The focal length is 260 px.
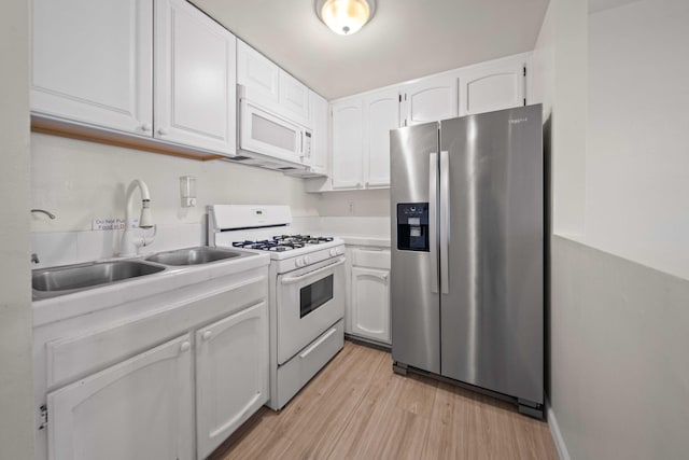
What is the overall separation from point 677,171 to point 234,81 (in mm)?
2590

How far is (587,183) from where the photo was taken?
5.29 feet

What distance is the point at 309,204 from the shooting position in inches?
115

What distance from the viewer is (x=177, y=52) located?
135 cm

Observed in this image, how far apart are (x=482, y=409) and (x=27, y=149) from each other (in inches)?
88.8

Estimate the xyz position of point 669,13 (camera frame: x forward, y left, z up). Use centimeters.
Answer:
(142, -179, 120)

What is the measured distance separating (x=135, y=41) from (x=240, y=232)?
3.92ft

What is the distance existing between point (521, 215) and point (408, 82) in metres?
1.52

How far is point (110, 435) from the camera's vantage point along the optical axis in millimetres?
870

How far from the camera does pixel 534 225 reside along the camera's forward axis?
149cm

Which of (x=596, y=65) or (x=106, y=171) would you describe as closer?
(x=106, y=171)

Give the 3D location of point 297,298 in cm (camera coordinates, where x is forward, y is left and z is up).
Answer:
(167, 31, -45)

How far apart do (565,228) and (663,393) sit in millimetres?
1029

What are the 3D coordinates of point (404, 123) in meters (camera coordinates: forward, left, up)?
(2.30, -0.54, 0.96)

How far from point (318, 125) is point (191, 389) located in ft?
7.27

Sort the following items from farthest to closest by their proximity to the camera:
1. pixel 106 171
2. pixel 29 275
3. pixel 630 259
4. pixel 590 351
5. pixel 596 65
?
pixel 596 65
pixel 106 171
pixel 590 351
pixel 630 259
pixel 29 275

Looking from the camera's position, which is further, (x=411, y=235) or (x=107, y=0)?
(x=411, y=235)

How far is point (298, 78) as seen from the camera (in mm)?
2219

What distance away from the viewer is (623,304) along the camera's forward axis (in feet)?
2.37

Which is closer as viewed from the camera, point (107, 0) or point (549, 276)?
point (107, 0)

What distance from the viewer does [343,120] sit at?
8.52 ft

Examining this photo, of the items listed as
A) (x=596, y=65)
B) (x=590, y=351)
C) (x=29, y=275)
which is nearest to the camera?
(x=29, y=275)

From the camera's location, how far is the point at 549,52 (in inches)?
57.4
